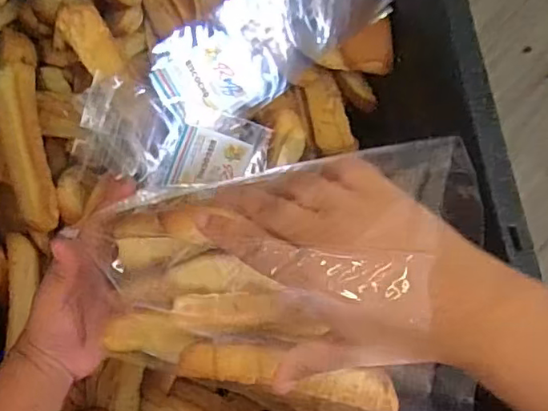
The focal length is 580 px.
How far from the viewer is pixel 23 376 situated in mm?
370

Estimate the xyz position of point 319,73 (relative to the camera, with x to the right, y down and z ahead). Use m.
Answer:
(0.046, -0.138, 0.622)

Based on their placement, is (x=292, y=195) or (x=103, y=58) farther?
(x=103, y=58)

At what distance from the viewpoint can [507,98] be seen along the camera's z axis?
2.965 ft

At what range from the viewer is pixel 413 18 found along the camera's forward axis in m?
0.534

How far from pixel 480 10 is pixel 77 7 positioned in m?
0.654

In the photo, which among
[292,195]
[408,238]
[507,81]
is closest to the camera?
[408,238]

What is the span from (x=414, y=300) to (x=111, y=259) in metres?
0.226

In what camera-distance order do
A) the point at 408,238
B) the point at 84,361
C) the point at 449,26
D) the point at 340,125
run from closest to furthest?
the point at 408,238 < the point at 84,361 < the point at 449,26 < the point at 340,125

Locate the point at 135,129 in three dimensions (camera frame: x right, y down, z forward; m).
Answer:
(-0.126, -0.069, 0.521)

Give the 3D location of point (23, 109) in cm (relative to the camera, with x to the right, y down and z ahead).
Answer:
(-22.7, -8.7, 51.1)

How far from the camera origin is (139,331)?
1.297 feet

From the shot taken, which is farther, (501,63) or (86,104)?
(501,63)

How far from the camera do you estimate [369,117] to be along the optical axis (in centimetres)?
61.6

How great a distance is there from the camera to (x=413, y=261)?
0.268 m

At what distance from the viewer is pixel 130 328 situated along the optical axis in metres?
0.395

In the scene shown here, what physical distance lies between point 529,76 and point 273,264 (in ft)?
2.489

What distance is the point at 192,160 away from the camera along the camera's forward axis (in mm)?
555

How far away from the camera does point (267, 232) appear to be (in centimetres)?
30.1

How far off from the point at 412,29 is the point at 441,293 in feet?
1.116

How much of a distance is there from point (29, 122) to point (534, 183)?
68.8 cm

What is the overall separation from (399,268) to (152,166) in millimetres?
329
